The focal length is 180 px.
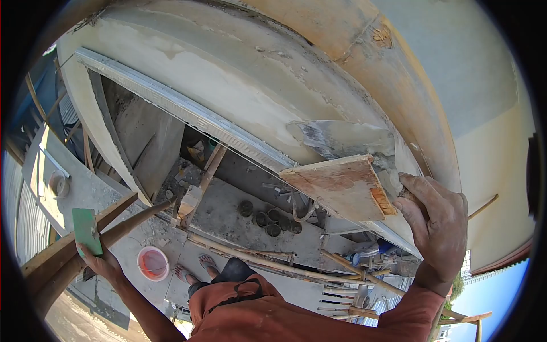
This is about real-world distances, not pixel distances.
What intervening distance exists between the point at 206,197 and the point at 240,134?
2.308 metres

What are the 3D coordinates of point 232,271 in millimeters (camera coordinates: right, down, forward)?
(-191, 453, 738)

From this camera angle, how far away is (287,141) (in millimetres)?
246

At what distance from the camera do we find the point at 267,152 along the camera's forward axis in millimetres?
259

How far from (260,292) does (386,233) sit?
1.359ft

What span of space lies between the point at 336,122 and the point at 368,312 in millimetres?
2467

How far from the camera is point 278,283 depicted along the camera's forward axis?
1400 mm

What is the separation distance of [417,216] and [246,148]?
25.1 cm

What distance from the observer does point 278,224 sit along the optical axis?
2534 mm

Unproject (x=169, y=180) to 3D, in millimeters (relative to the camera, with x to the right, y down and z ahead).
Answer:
(-1356, 46, 2042)

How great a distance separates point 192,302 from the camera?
16.79 inches

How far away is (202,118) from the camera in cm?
21.8

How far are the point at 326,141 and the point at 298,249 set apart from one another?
2915 mm

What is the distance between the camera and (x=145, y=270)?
81.5 centimetres

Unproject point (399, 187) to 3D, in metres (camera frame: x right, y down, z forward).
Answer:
(0.158, 0.013, 0.176)

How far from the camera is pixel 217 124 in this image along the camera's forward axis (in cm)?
22.7

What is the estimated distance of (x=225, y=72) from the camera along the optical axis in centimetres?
16.5
